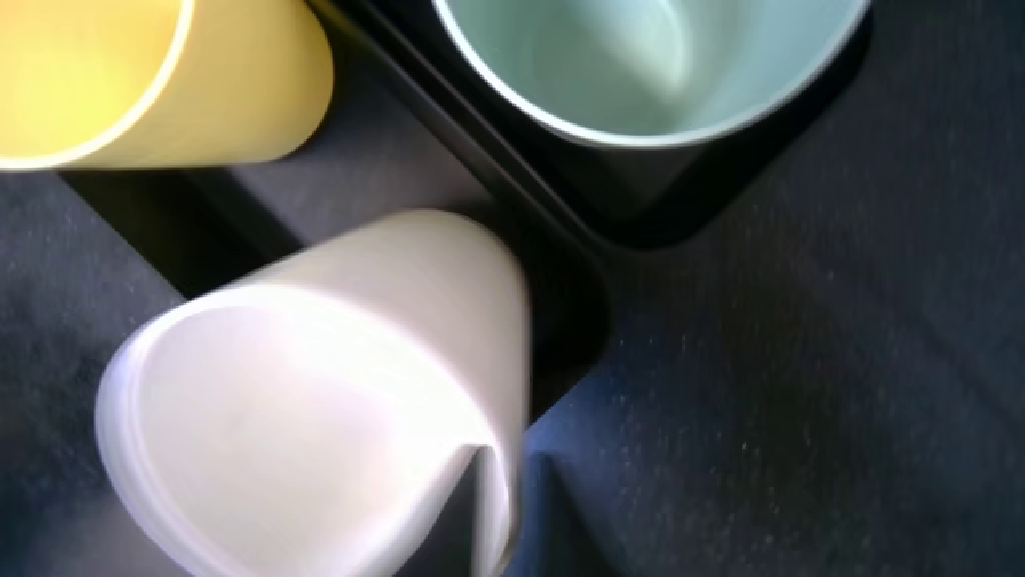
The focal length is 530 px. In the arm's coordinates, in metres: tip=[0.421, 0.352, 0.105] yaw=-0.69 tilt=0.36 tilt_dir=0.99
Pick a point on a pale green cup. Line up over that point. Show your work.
Pale green cup: at (641, 64)
Spot straight below the gripper: (523, 362)
Error right in the picture ≈ 0.034 m
Error up in the picture ≈ 0.097 m
Picture right, in the arm's axes = (cos(yaw), sin(yaw)) = (cos(-0.69), sin(-0.69)) = (0.771, -0.637)
Picture up, in the arm's axes = (-sin(yaw), cos(yaw)) = (0.637, 0.771)
Move = error right · picture right + error up · picture up = 0.034 · (0.771, -0.637) + 0.097 · (0.637, 0.771) = (0.088, 0.053) m
Goal = tip + move = (0.421, 0.352) + (0.088, 0.053) = (0.509, 0.405) m
Length of the move = √(0.088² + 0.053²) = 0.103 m
Lined up before moving (within 0.02 m)? 0.103 ≥ 0.02, so no
